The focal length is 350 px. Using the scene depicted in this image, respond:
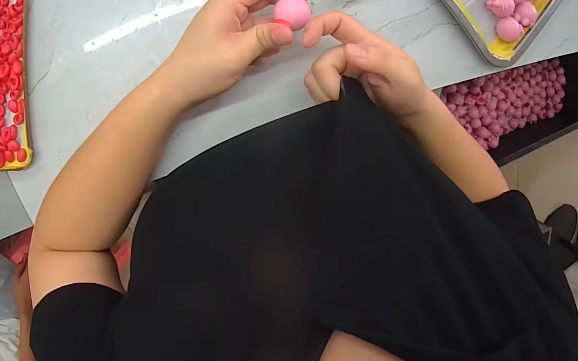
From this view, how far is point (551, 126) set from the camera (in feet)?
2.79

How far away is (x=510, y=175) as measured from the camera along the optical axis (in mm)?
1374

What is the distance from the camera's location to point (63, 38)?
272mm

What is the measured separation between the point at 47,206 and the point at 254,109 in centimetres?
21.5

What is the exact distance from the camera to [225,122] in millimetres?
314

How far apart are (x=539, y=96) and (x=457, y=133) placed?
0.83 metres

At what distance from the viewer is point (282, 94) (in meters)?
0.31

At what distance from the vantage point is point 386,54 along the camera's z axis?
0.760 ft

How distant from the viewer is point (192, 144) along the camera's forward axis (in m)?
0.31

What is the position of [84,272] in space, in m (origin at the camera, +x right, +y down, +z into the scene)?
(-0.176, 0.080, 0.256)

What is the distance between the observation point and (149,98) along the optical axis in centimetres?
24.7

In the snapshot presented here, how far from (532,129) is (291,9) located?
96.5 centimetres

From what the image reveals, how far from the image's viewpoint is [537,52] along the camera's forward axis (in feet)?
1.16

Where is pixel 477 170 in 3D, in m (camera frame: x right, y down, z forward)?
(0.192, -0.010, 0.319)

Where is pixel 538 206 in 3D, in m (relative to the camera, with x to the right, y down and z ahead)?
(1.571, 0.167, 1.776)
